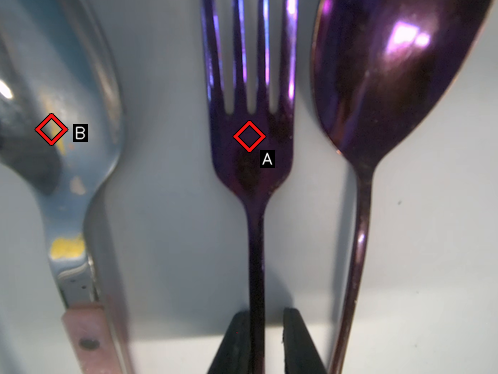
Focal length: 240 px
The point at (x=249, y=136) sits 69 mm from the camera.
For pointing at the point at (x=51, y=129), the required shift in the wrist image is up.
